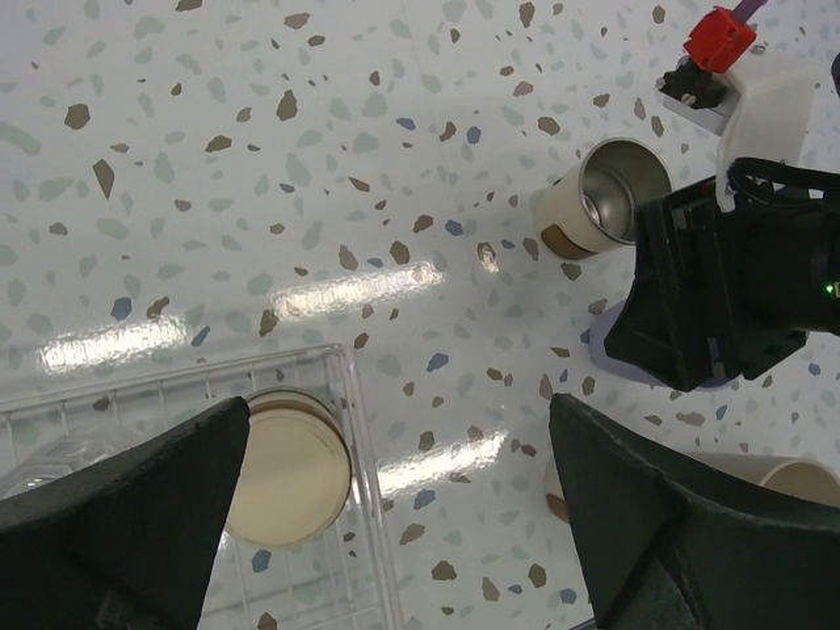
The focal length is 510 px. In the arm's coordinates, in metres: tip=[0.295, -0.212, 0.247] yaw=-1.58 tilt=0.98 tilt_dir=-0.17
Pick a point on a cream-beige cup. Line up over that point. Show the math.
Cream-beige cup: at (584, 213)
Where the gripper would land: (335, 389)
Error right in the picture ≈ 0.159 m
Error up in the picture ≈ 0.121 m
Picture right, in the arm's axes = (cos(yaw), sin(yaw)) = (cos(-1.58), sin(-1.58)) = (-0.009, -1.000)
Picture up, in the arm's axes = (-sin(yaw), cos(yaw)) = (1.000, -0.009)
Move = error right × picture right + error up × picture up = 0.159 × (-0.009, -1.000) + 0.121 × (1.000, -0.009) = (0.120, -0.160) m
New position = tip + move = (0.295, -0.212) + (0.120, -0.160) = (0.415, -0.372) m
Distance to move = √(0.120² + (-0.160)²) = 0.200 m
Lined up to begin with (within 0.02 m)? 0.200 ≥ 0.02, so no
